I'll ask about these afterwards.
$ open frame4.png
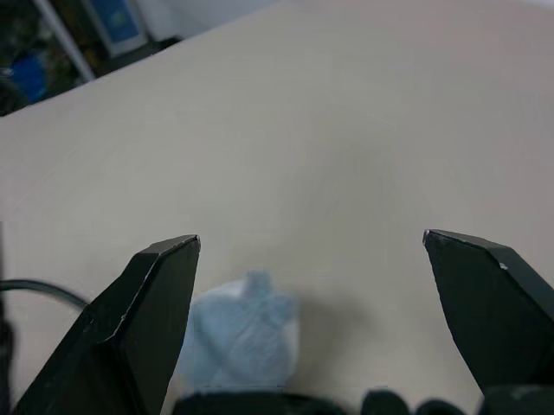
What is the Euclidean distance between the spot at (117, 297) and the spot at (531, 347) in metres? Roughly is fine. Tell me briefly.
roughly 0.08 metres

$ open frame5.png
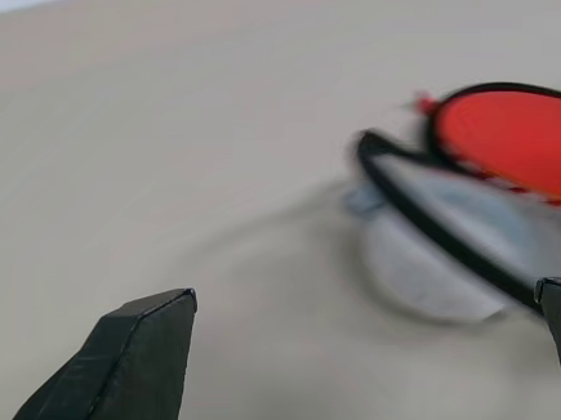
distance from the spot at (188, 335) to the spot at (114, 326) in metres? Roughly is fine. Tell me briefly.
Estimated: 0.03 metres.

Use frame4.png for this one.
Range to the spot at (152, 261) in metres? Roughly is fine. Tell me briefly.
About 0.08 metres from the camera.

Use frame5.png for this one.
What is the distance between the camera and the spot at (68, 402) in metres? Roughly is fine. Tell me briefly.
Maybe 0.06 metres.

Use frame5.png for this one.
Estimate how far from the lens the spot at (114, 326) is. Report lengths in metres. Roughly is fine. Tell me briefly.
Roughly 0.08 metres from the viewpoint.

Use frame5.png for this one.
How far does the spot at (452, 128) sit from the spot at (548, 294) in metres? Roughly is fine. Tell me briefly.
About 0.25 metres.

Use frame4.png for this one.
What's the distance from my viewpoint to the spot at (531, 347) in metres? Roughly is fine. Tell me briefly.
Close to 0.06 metres.

